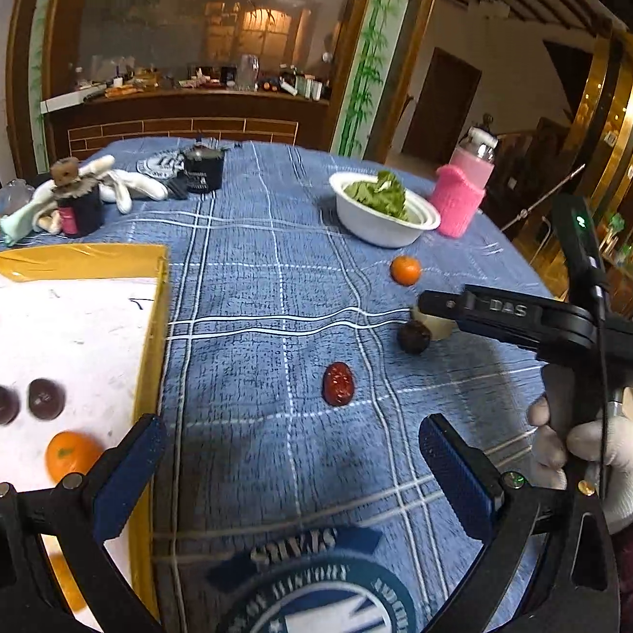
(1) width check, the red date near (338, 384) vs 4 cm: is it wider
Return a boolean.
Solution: false
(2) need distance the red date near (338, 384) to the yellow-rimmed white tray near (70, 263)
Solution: roughly 24.3 cm
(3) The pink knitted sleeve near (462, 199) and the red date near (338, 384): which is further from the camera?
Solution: the pink knitted sleeve
